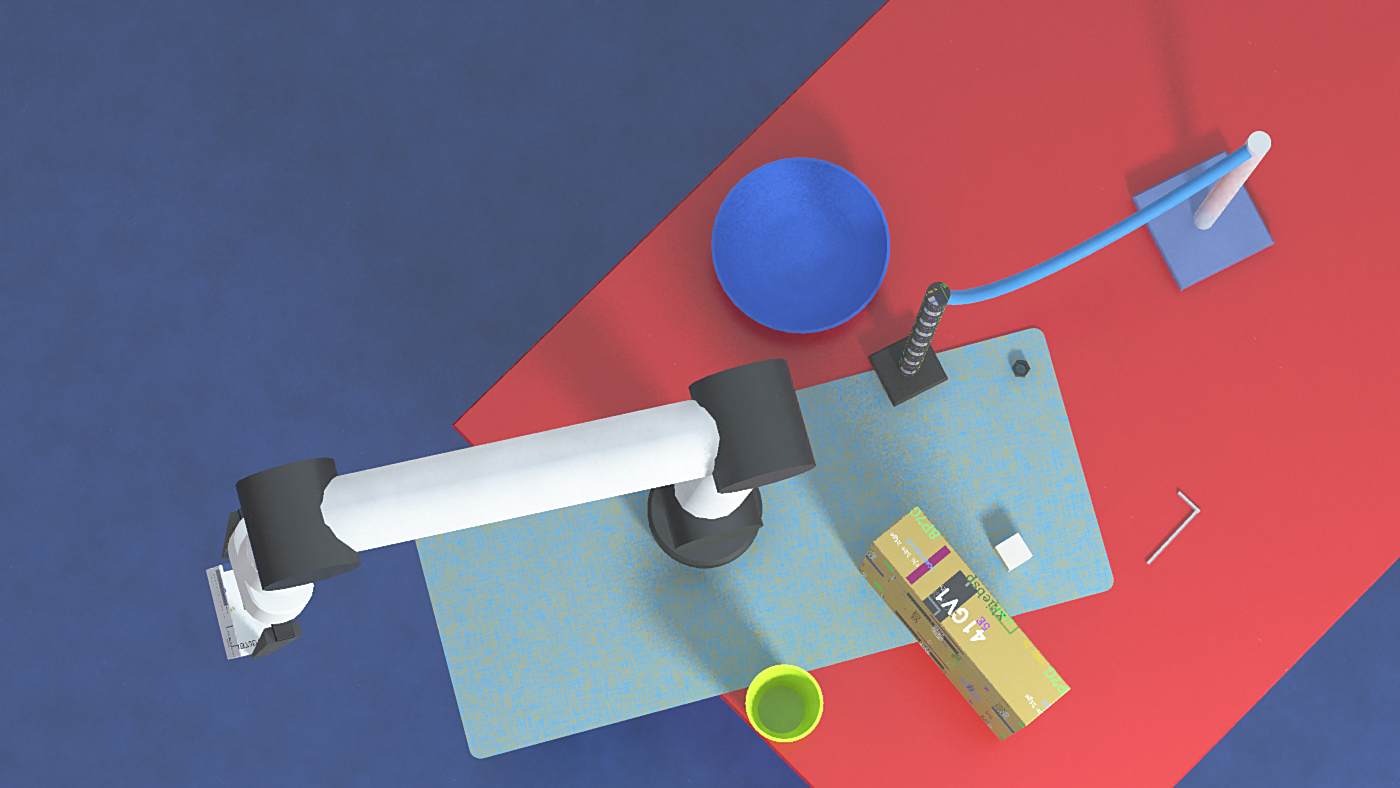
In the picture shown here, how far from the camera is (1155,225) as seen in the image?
3.841 metres

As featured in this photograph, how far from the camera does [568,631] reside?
149.37 inches

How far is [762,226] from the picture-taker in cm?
385.1

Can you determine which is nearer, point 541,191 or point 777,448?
point 777,448

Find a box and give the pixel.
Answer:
[961, 625]

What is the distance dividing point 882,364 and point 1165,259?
0.304 m

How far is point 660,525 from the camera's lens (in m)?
3.775

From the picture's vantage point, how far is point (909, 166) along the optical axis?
3.866 m

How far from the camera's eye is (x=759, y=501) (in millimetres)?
3780

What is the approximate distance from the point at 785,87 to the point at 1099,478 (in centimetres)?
104.0

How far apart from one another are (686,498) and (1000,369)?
44.3 centimetres

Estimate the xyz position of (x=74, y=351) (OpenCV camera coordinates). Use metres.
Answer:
(-0.760, -0.052, 4.654)

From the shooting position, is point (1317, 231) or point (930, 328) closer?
point (930, 328)

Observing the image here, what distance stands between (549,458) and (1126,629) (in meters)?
0.808

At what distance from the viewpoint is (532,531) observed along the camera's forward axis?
3808mm

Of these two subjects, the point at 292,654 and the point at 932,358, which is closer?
the point at 932,358

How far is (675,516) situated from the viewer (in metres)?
3.602

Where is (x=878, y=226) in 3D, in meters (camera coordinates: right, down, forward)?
(0.178, -0.167, 3.820)

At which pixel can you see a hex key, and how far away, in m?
[1178, 529], 3.811 m
